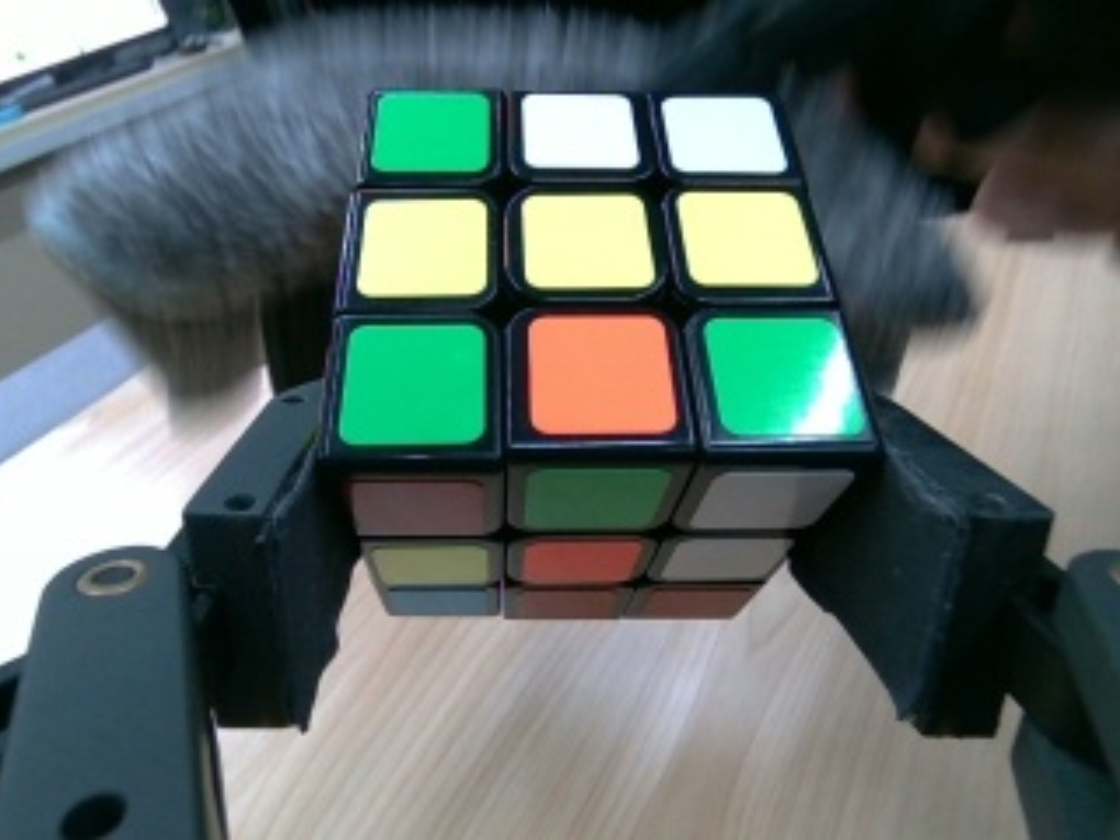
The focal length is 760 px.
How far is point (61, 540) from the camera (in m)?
0.401
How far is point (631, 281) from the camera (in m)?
0.088
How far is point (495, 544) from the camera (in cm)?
9.5
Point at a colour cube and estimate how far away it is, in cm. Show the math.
Location: (596, 428)
Opposite edges: (330, 355), (852, 355)
Size in pixels = 852 − 330 = 522 px
Physical size ≈ 5.8 cm
Depth = focal length × physical size ÷ size in pixels = 760 × 5.8 ÷ 522 = 8.4 cm
